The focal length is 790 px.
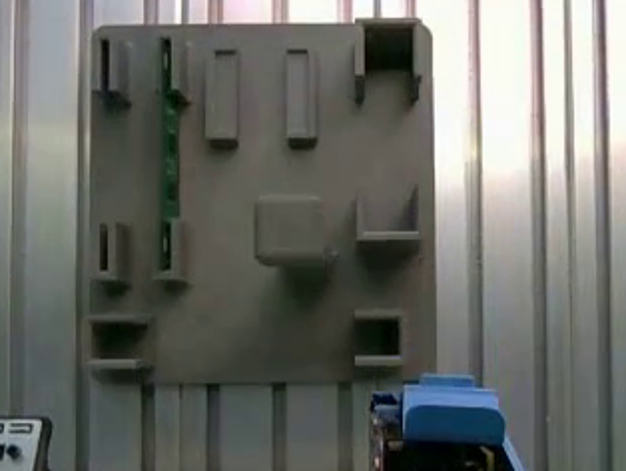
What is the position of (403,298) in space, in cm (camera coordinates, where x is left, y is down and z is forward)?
(-5.5, 3.8, 47.2)

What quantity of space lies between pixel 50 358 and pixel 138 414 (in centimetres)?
6.3

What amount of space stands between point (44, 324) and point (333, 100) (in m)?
0.221

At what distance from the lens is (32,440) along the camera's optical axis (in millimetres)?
349

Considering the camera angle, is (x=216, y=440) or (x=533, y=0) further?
(x=533, y=0)

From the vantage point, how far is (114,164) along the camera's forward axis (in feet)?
1.614

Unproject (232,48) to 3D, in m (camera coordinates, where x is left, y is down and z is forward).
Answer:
(0.046, -0.109, 0.489)

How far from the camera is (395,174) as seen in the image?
48.2 centimetres

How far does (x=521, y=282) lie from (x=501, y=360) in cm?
4.9

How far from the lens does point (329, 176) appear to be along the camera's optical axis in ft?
1.582

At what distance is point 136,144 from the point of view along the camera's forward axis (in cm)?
49.2

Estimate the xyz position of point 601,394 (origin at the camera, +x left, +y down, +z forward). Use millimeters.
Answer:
(-176, 96, 460)

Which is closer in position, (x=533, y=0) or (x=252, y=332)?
(x=252, y=332)

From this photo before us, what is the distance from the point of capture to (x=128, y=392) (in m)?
0.479

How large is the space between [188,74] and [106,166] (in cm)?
7.3

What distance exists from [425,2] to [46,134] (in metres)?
0.246

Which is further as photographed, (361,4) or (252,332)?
(361,4)

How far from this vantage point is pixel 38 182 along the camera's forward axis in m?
0.503

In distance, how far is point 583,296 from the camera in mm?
470

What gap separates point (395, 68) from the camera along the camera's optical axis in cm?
49.3

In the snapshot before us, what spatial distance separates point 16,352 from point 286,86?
0.228 meters
